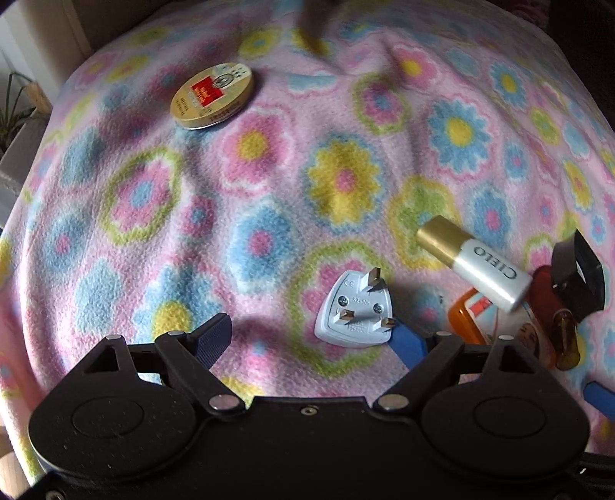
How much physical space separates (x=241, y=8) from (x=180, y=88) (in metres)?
0.15

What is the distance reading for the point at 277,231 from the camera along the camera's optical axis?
0.17 meters

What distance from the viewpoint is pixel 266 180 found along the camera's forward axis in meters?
0.18

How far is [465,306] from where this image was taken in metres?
0.15

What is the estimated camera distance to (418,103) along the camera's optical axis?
200 millimetres

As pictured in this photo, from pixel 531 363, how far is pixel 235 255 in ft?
0.52

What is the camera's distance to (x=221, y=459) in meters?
0.04

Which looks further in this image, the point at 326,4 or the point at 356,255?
the point at 326,4

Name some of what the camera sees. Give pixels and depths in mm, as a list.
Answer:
- round gold tin (212, 97): 192 mm
- floral fleece blanket (269, 185): 182 mm
- white plug adapter (355, 310): 140 mm

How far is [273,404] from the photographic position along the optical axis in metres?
0.06

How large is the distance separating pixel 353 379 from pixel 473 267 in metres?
0.10

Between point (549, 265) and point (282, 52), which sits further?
point (282, 52)

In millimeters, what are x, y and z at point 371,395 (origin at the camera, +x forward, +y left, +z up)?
(144, -34, -81)

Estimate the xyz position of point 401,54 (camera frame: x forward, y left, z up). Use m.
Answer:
(0.222, -0.089, 0.192)

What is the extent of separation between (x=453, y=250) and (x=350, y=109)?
12.0 centimetres

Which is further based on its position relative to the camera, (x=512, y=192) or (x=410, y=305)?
(x=512, y=192)

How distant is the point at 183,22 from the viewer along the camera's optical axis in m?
0.25

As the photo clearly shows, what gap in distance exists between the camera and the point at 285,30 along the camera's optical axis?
23.1 centimetres
